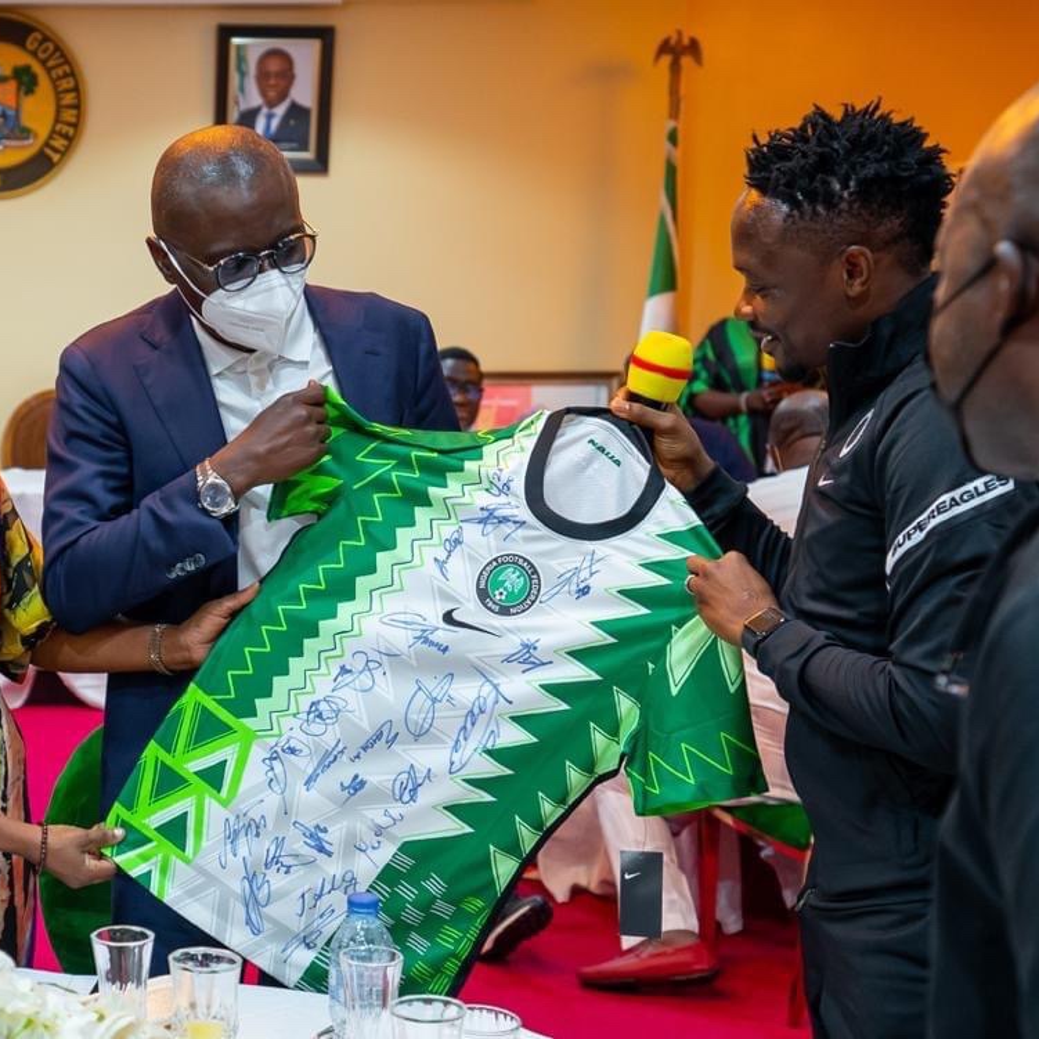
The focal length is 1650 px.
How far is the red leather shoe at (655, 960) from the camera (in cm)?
390.2
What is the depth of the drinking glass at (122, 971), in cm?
162.2
